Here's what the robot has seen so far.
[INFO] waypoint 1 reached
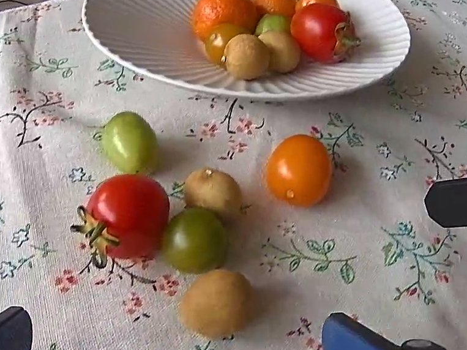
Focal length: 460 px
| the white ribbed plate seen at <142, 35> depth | 26.8cm |
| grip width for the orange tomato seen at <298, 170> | 3.2cm |
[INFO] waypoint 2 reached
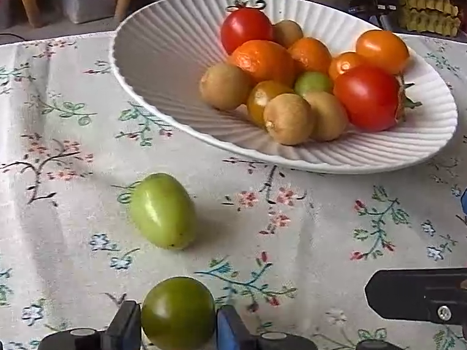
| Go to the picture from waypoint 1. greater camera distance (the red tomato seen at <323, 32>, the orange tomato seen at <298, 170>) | the red tomato |
